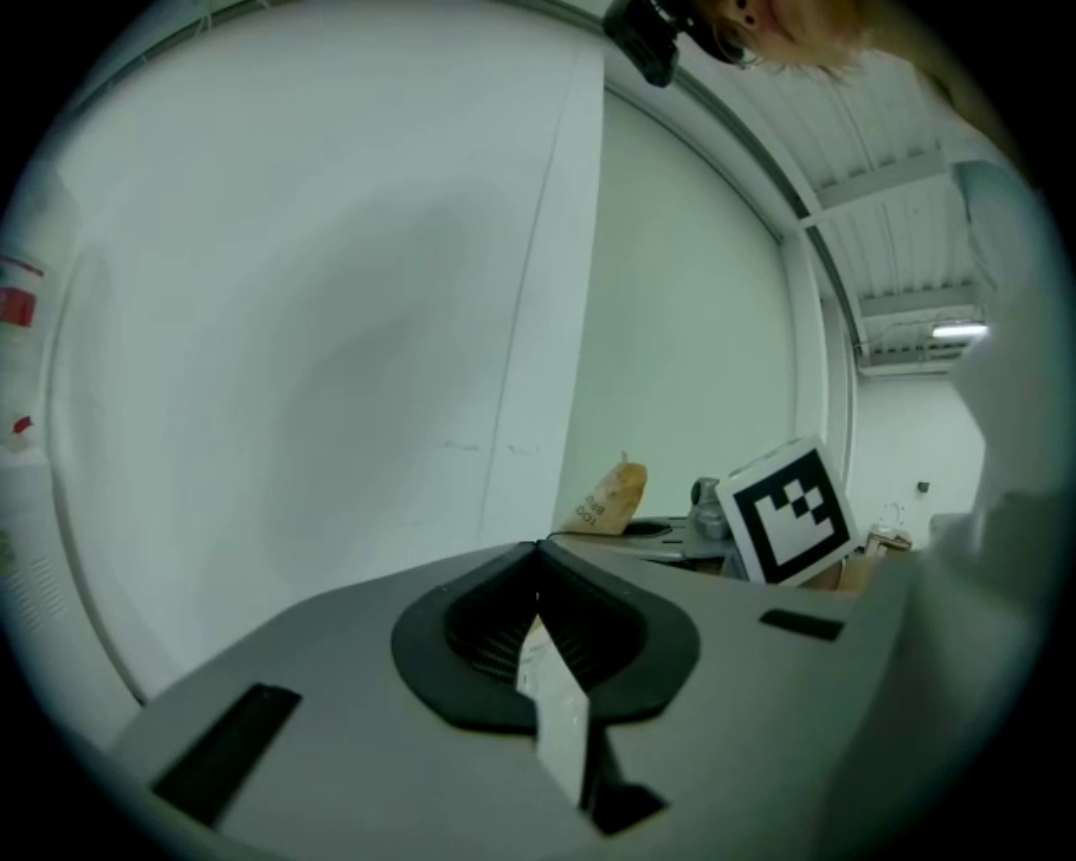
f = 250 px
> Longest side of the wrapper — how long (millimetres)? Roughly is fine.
58
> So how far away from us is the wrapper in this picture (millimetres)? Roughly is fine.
156
